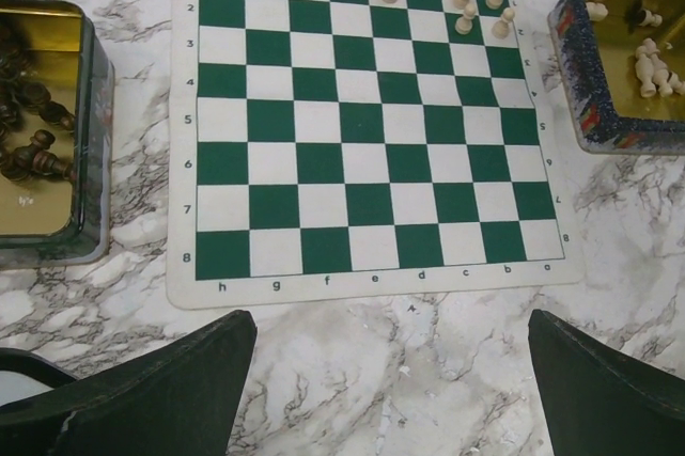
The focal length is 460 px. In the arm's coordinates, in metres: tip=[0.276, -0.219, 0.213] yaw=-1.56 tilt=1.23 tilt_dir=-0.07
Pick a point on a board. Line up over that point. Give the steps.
Board: pixel (366, 168)
Where the gripper would land: (337, 381)
Gap right in the picture ≈ 0.015 m
Gap up in the picture ≈ 0.170 m
Picture right, in the arm's axes = (cos(yaw), sin(yaw)) = (cos(-1.56), sin(-1.56)) = (0.011, -1.000)
Picture up, in the arm's axes = (-sin(yaw), cos(yaw)) = (1.000, 0.011)
Move = gap right × picture right + gap up × picture up = 0.015 × (0.011, -1.000) + 0.170 × (1.000, 0.011) = (0.170, -0.013) m
New position = tip + move = (0.276, -0.219) + (0.170, -0.013) = (0.446, -0.232) m
Distance to move = √(0.170² + (-0.013)²) = 0.170 m
Lined up before moving (within 0.02 m)? 0.170 ≥ 0.02, so no
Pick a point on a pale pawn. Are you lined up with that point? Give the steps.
Pale pawn: pixel (500, 27)
Where the gripper would land: (337, 381)
Gap right in the picture ≈ 0.143 m
Gap up in the picture ≈ 0.341 m
Picture right, in the arm's axes = (cos(yaw), sin(yaw)) = (cos(-1.56), sin(-1.56)) = (0.011, -1.000)
Picture up, in the arm's axes = (-sin(yaw), cos(yaw)) = (1.000, 0.011)
Move = gap right × picture right + gap up × picture up = 0.143 × (0.011, -1.000) + 0.341 × (1.000, 0.011) = (0.343, -0.139) m
New position = tip + move = (0.276, -0.219) + (0.343, -0.139) = (0.619, -0.358) m
Distance to move = √(0.343² + (-0.139)²) = 0.370 m
Lined up (within 0.02 m)? 0.370 ≥ 0.02, so no
